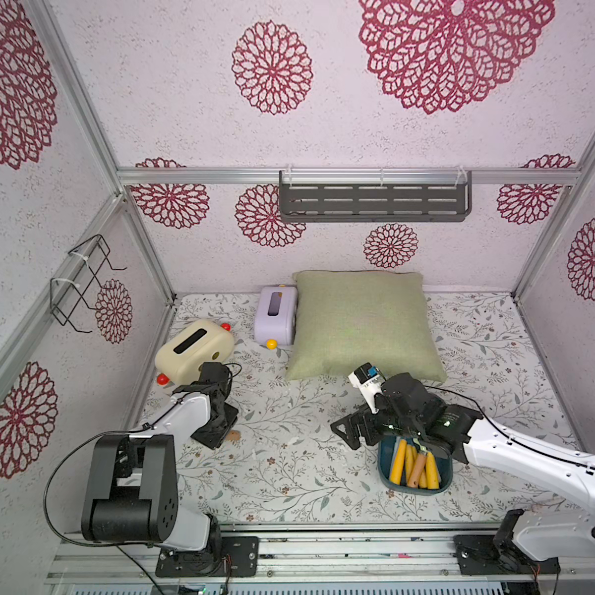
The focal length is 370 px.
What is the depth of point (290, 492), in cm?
84.1
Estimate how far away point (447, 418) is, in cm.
59.6
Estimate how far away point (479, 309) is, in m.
1.208
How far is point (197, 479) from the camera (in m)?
0.860
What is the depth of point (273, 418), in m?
0.961
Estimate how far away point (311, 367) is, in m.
0.950
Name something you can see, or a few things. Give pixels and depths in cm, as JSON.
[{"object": "purple toy toaster box", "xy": [277, 309], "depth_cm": 106.1}]
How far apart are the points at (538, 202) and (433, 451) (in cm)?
82.9
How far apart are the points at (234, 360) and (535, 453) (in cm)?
80.2
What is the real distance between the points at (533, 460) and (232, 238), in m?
0.956
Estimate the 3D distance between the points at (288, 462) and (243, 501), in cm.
12.9
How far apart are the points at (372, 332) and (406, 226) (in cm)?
36.4
